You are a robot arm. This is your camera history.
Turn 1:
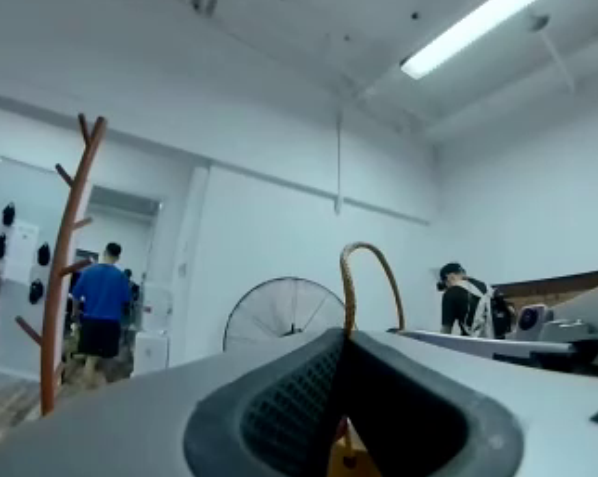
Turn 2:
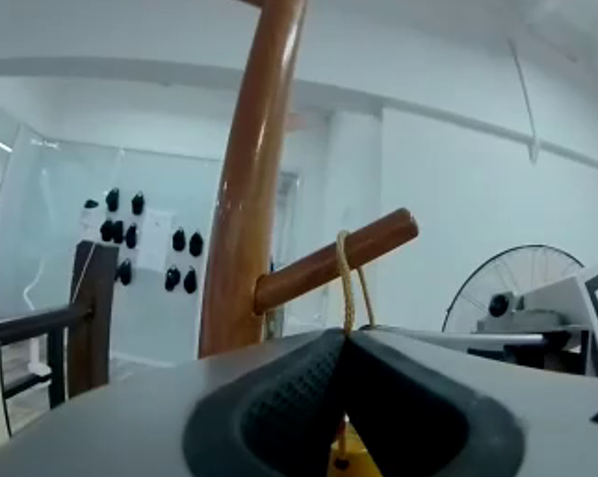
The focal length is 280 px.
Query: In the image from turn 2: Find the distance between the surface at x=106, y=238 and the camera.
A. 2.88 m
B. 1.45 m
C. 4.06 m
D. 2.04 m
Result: A
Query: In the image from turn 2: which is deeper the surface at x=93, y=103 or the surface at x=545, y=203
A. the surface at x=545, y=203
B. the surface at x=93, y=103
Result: B
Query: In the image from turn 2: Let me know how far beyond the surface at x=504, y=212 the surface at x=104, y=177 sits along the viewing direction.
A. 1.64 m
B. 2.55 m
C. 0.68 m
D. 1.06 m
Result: A
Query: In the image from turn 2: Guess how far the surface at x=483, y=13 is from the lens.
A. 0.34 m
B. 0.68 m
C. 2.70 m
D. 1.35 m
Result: D
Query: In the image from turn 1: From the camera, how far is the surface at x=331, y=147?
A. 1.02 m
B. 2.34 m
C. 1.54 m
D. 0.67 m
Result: B
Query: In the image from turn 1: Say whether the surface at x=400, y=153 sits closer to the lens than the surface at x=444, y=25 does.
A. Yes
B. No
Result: B
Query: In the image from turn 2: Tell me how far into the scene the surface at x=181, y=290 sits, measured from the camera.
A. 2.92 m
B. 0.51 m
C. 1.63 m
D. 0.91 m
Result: A
